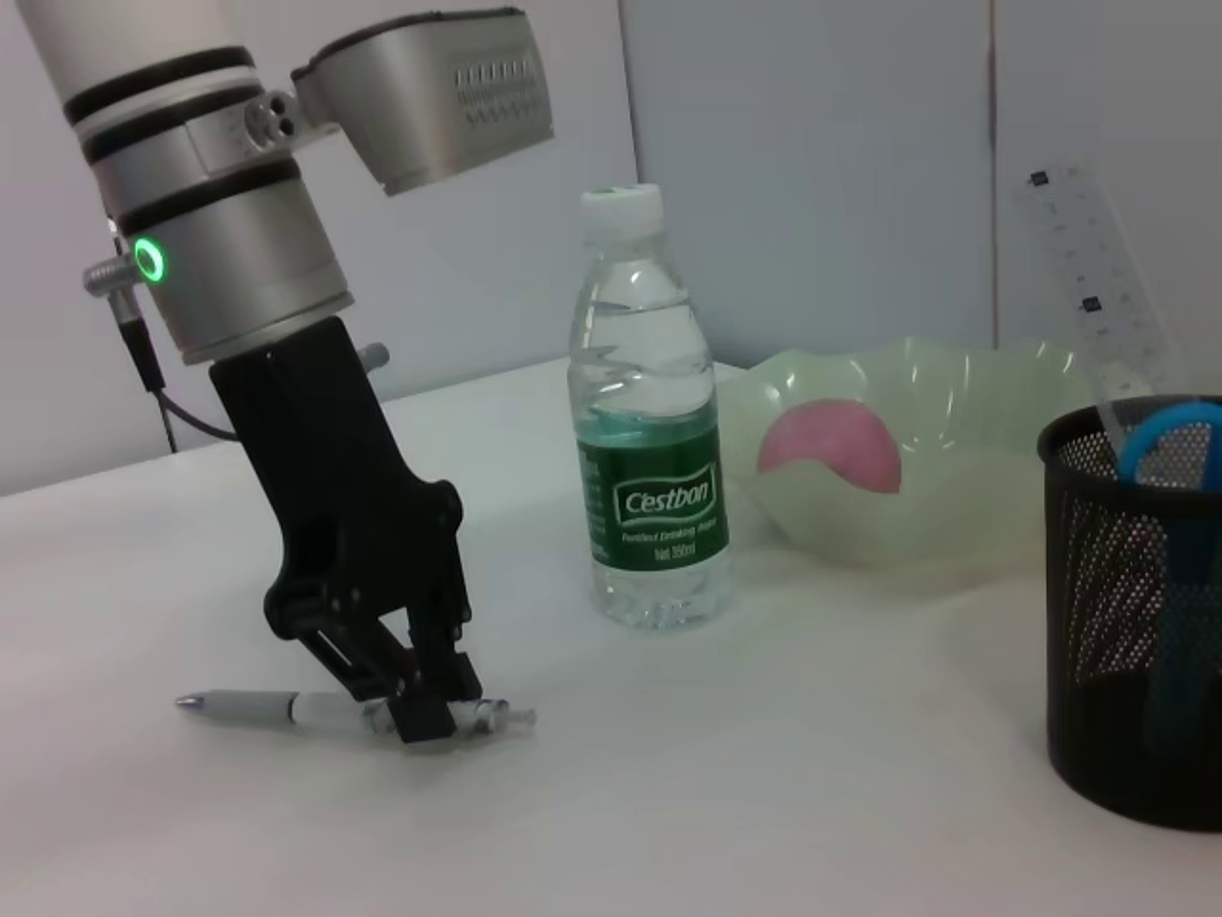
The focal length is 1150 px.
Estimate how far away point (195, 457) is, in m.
0.805
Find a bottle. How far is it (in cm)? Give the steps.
Location: (650, 436)
Edges: (615, 188), (674, 627)
Span in the image = √((674 - 615)² + (627 - 188)²) = 443 px
Actual span ≈ 17.9 cm
Distance = focal length · actual span / span in the image = 1150 · 17.9 / 443 = 46.5 cm
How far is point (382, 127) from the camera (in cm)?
32.2
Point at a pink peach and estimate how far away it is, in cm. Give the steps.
Location: (829, 444)
Edges: (770, 429), (898, 452)
Span in the image = √((898 - 770)² + (452 - 429)²) = 130 px
Actual span ≈ 6.0 cm
Distance = focal length · actual span / span in the image = 1150 · 6.0 / 130 = 53.1 cm
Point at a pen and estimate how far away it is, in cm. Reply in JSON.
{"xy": [323, 711], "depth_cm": 44.9}
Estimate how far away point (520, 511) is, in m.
0.637
